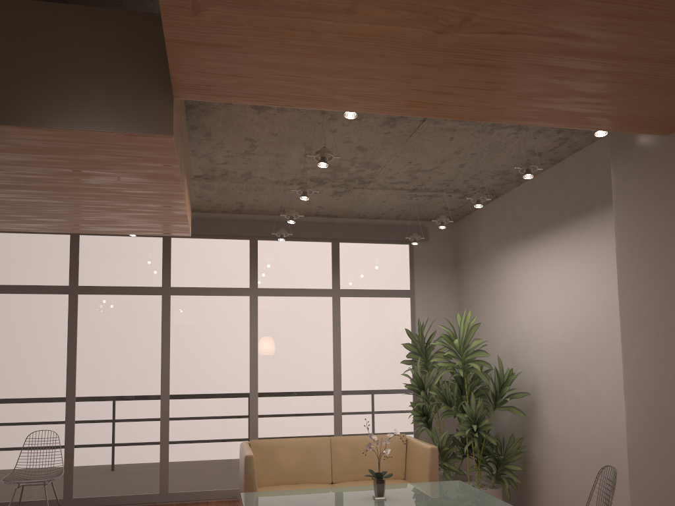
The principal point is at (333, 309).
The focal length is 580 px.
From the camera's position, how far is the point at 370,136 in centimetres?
468

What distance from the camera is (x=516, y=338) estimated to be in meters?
6.11

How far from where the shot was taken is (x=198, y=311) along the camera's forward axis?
22.6 ft

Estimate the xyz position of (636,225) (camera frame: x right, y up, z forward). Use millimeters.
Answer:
(1762, 487, 3381)

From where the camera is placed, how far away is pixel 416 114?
285 cm

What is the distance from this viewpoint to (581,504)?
5.02 metres

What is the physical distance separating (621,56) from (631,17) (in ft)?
0.93

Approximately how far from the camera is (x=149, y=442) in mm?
6649

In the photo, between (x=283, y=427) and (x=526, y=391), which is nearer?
(x=526, y=391)

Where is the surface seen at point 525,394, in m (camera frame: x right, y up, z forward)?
(1.89, -0.84, 5.71)

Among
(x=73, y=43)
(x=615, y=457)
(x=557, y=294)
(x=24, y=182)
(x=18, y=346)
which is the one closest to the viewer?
(x=73, y=43)

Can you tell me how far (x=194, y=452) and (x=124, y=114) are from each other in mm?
4904

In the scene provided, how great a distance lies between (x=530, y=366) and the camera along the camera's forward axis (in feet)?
19.1

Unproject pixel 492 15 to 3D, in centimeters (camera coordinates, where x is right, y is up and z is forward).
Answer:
(55, 103, 203)

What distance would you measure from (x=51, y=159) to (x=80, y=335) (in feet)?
13.5

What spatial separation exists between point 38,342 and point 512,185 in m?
5.44

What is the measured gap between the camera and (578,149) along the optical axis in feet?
16.5

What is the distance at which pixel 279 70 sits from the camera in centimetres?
239

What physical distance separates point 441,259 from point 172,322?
347cm

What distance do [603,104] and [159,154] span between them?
7.04 ft

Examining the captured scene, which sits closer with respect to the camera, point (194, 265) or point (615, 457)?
point (615, 457)

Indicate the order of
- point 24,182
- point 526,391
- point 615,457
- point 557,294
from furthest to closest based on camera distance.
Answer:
point 526,391 > point 557,294 > point 615,457 > point 24,182

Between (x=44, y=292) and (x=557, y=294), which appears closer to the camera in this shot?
(x=557, y=294)
